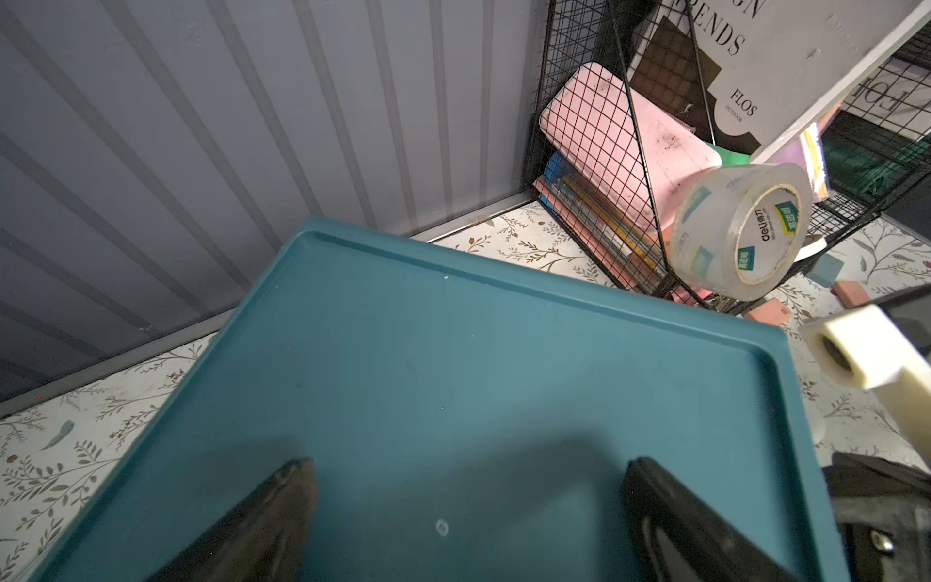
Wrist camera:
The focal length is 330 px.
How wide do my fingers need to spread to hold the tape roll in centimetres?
11.6cm

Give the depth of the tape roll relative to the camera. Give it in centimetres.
25.6cm

